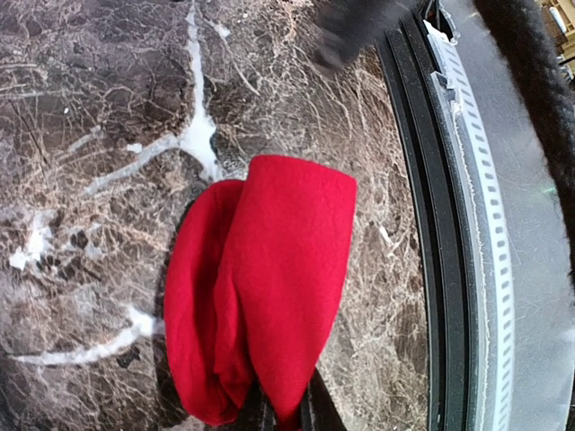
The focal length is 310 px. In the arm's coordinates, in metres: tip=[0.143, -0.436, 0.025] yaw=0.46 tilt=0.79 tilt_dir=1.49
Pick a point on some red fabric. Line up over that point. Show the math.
Red fabric: pixel (258, 268)
Going straight down, the gripper lands at: (269, 368)
Offset right in the image ≈ -0.018 m
Offset up in the image ≈ 0.034 m
Image right, in the arm's axes = (cos(yaw), sin(yaw)) = (cos(0.46), sin(0.46)) = (0.896, 0.444)
Image up, in the arm's axes = (-sin(yaw), cos(yaw)) = (-0.444, 0.896)
Move = offset right × image right + offset up × image up = -0.018 × (0.896, 0.444) + 0.034 × (-0.444, 0.896) = (-0.031, 0.022) m
New position = tip + move = (0.143, -0.436) + (-0.031, 0.022) = (0.112, -0.414) m
Distance to move = √((-0.031)² + 0.022²) = 0.038 m
Lined up to begin with (within 0.02 m)? 0.038 ≥ 0.02, so no
